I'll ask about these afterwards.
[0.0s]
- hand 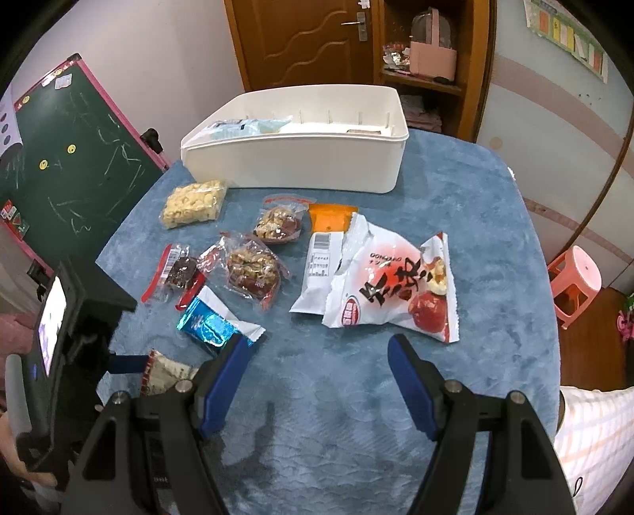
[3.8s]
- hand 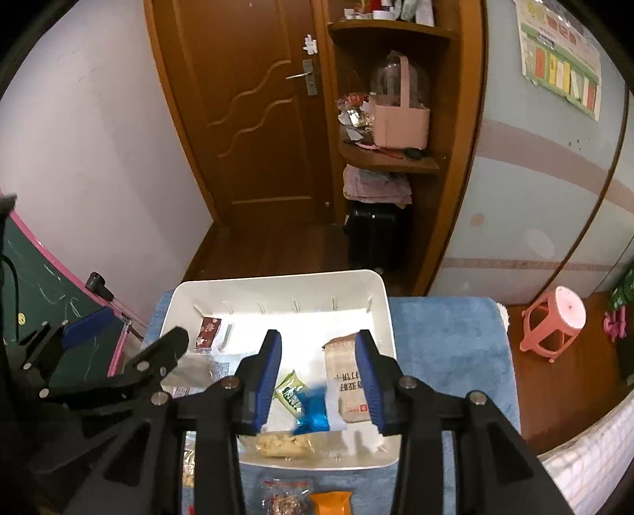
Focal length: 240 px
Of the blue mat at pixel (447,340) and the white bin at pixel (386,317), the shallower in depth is the white bin.
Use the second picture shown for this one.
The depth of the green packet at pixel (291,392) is 11.5 inches.
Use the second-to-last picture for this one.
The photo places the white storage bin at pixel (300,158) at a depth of 10.3 inches.
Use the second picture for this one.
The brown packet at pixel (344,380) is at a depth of 11.8 inches.
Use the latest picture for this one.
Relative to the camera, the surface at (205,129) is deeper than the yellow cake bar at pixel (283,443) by 33.9 inches.
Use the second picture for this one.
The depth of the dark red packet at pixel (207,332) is 14.4 inches.
